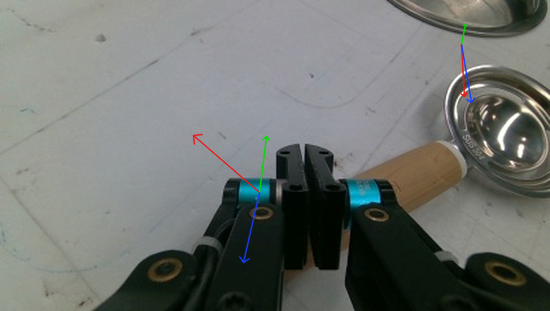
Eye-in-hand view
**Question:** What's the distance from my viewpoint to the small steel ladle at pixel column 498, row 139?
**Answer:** 14.5 cm.

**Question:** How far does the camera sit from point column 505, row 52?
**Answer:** 19.5 cm.

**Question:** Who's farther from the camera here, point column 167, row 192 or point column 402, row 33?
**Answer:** Point column 402, row 33.

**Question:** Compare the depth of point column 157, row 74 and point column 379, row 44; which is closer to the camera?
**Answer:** Point column 157, row 74.

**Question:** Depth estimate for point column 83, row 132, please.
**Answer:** 13.3 cm.

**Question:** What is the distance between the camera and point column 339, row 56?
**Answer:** 17.8 cm.

